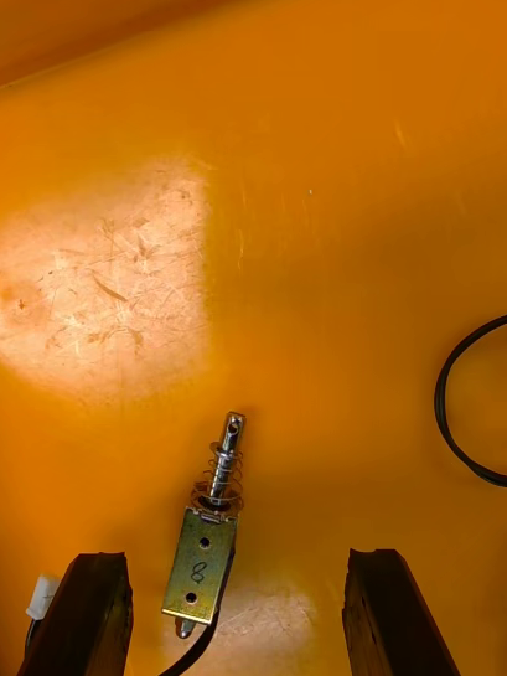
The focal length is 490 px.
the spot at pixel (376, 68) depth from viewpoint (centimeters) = 12
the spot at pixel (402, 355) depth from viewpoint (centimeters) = 13
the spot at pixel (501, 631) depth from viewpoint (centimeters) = 14
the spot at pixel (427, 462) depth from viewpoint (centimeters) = 13
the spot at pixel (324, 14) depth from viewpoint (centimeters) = 12
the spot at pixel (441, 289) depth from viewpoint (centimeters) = 13
